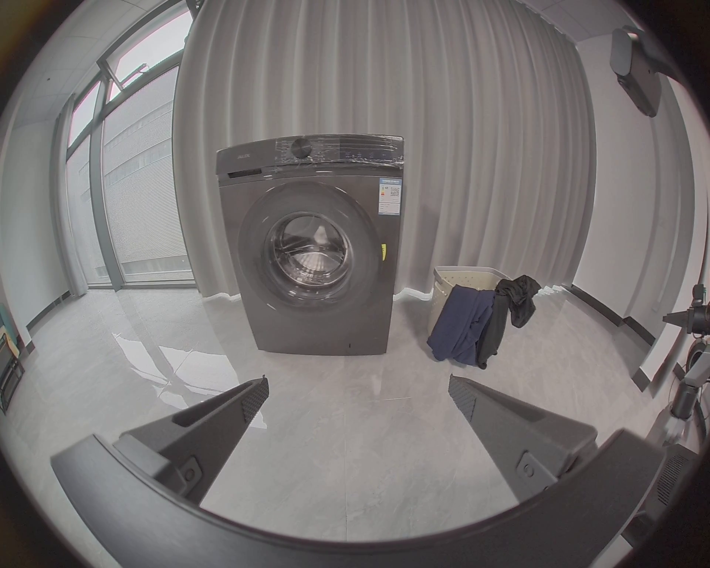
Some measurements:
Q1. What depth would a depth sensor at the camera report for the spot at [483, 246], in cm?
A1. 118.6

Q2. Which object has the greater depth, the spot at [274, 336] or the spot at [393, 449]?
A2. spot at [274, 336]

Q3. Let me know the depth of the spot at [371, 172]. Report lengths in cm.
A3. 51.2

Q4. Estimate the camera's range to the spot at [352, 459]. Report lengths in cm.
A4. 44.8

